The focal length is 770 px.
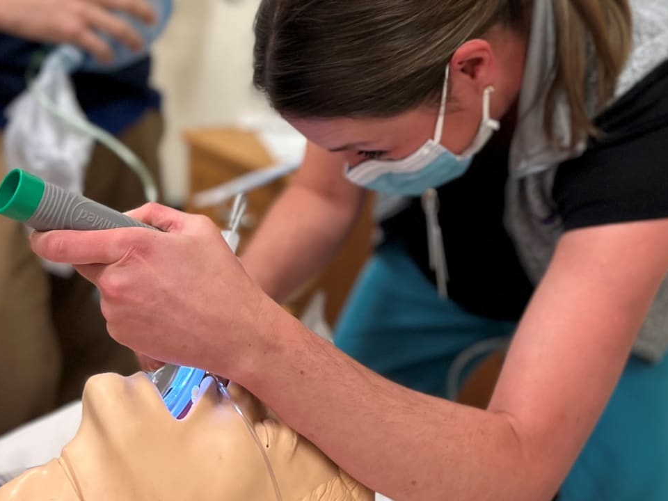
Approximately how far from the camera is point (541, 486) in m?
0.65

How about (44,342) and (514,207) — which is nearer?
(514,207)

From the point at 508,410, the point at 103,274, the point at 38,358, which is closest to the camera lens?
the point at 103,274

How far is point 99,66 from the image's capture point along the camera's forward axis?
3.86 feet

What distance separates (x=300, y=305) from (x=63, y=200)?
1.31 m

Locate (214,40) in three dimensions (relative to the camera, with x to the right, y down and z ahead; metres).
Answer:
(-0.40, -0.70, 2.61)

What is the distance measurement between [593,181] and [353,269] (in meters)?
1.08

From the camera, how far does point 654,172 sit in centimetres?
69

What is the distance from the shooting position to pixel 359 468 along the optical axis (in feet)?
1.89

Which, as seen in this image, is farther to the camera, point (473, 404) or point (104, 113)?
point (473, 404)

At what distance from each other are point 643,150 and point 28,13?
827mm

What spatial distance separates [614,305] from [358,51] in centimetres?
31

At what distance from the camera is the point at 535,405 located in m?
0.65

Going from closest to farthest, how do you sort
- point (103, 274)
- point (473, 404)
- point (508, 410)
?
point (103, 274)
point (508, 410)
point (473, 404)

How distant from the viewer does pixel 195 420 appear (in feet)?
1.74

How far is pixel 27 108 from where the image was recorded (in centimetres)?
112

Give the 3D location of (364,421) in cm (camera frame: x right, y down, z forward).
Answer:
(2, 12, 56)

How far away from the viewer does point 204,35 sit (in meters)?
2.63

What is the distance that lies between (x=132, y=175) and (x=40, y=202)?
0.88 meters

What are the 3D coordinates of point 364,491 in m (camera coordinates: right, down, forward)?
(0.02, 0.19, 0.60)

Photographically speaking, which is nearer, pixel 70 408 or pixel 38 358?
pixel 70 408

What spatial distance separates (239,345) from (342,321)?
0.67 meters

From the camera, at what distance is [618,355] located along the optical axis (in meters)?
0.68
